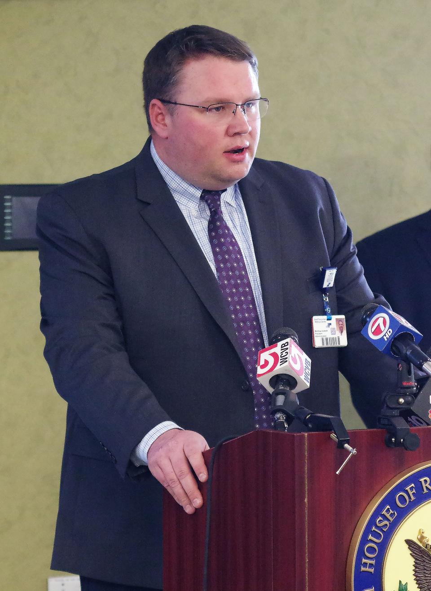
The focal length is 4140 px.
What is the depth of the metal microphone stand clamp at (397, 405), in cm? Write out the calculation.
Edge pixels: (400, 360), (406, 450)
Actual span across the line of sight ≈ 16.0 cm
Apparent span = √((406 - 400)² + (450 - 360)²) = 90 px
Distance from the camera = focal length · actual span / apparent span = 4140 · 16.0 / 90 = 736.0 cm
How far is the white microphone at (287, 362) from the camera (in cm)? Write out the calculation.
Edge pixels: (295, 337), (295, 394)
Actual span across the line of sight ≈ 10.3 cm
Apparent span = 394 - 337 = 57 px
Distance from the camera = focal length · actual span / apparent span = 4140 · 10.3 / 57 = 748.1 cm
